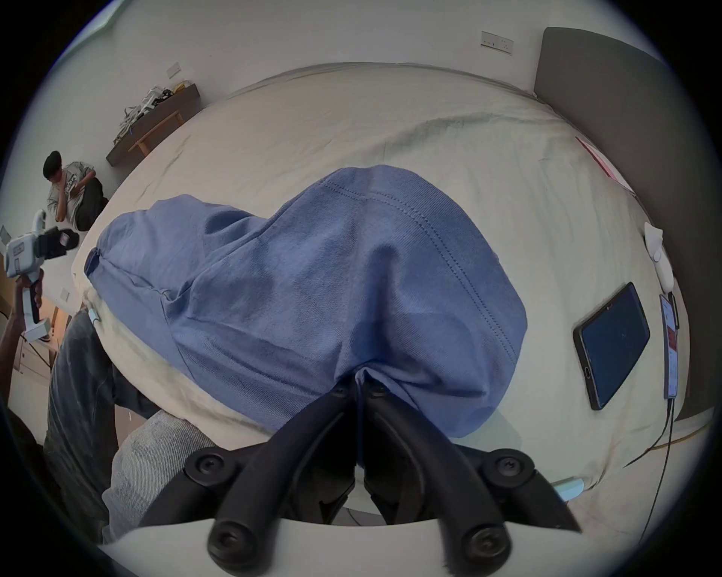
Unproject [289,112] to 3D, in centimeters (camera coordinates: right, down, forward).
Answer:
(-14.8, -36.4, 32.6)

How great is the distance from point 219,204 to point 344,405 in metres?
0.24

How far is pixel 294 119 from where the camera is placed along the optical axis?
0.30m

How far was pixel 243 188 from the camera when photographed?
0.679ft

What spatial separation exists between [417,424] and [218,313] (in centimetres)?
15.6

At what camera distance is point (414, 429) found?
61 mm

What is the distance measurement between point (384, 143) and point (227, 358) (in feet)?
0.90

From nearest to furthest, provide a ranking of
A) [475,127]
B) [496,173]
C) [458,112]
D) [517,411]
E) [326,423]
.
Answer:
[326,423], [517,411], [496,173], [475,127], [458,112]

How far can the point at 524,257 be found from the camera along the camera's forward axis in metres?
0.14

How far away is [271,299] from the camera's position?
0.422ft

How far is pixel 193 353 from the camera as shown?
13.3 centimetres

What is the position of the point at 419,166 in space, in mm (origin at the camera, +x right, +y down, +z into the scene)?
(61, -129, 195)

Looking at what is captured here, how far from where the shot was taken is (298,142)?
24.4 cm

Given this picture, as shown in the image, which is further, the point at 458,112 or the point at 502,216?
the point at 458,112

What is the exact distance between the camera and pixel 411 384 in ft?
0.32

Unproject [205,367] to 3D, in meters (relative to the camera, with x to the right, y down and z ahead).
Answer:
(-0.122, 0.062, 0.131)

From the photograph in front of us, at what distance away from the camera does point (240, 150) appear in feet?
0.86

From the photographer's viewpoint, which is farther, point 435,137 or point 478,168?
point 435,137

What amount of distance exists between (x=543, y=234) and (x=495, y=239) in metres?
0.06

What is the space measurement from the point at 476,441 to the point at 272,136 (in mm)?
439

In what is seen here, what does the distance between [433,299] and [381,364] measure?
4.1 centimetres

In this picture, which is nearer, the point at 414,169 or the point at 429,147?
the point at 414,169

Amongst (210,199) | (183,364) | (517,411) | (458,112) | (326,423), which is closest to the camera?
(326,423)
